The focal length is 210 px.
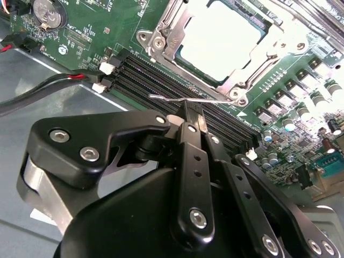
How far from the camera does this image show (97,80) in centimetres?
16.2

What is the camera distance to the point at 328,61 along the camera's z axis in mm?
145

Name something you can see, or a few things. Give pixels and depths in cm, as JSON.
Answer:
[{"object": "thin lever", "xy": [167, 100], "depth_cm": 18.4}]

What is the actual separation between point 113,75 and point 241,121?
4.59 inches

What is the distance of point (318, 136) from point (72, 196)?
0.660 ft

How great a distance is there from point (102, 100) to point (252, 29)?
13.0cm

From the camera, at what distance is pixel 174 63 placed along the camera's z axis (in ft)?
0.52

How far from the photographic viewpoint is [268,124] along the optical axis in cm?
18.7

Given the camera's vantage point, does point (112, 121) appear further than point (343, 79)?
No

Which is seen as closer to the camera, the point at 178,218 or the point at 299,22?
the point at 178,218

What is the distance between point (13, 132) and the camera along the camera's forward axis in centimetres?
13.1

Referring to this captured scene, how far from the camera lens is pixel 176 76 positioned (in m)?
0.17

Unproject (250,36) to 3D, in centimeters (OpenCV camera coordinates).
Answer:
(5.1, -5.9, 13.6)

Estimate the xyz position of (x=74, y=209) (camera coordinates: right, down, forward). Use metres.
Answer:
(-0.029, 0.025, 0.063)

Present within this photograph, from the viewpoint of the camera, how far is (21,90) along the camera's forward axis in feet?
0.50

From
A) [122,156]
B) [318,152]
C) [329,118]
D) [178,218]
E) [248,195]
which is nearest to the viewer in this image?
[178,218]

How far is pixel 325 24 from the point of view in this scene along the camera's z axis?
130 mm

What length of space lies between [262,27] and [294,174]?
0.521ft
